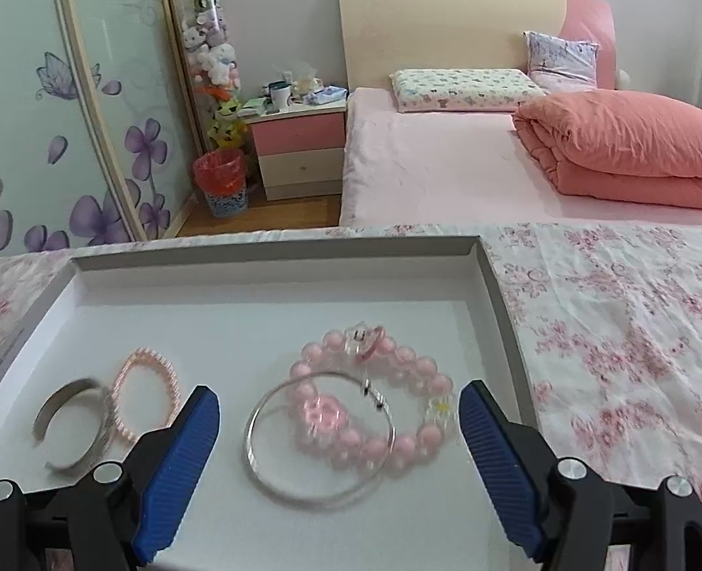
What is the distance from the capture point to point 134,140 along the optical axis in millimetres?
1481

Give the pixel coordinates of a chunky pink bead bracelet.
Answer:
(387, 383)

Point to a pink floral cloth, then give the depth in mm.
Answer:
(669, 356), 197 mm

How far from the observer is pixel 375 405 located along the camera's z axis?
0.199 metres

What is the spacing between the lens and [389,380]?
21.1 centimetres

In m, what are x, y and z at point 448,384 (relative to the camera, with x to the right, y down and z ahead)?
(0.049, 0.050, 0.195)

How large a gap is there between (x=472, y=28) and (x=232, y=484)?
2.110 metres

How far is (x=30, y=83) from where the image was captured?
86.3cm

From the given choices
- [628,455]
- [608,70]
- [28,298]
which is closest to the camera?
[628,455]

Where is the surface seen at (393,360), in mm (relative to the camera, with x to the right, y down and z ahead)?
(23, 40, 212)

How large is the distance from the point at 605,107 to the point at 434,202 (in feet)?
1.926

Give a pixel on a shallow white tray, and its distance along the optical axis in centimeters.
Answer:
[498, 317], 21.0 centimeters

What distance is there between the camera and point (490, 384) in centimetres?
20.3

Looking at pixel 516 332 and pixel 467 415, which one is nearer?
pixel 467 415

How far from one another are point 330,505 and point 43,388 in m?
0.218

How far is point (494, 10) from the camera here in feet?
5.176

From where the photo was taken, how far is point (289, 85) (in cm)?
182.6

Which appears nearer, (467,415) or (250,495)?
(467,415)

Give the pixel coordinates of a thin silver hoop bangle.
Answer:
(321,449)

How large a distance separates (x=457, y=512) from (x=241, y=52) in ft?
7.268

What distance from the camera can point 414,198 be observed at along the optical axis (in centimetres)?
101.0
